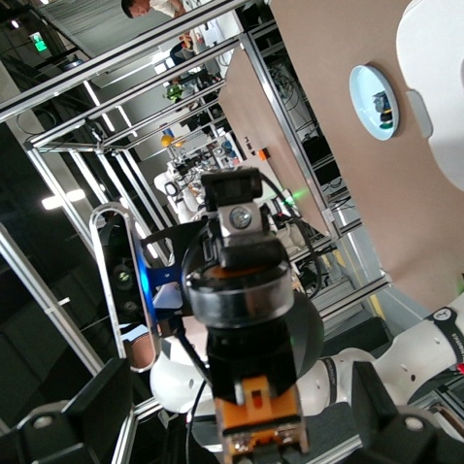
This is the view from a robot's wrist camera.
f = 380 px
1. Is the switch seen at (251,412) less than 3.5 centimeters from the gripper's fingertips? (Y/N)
Y.
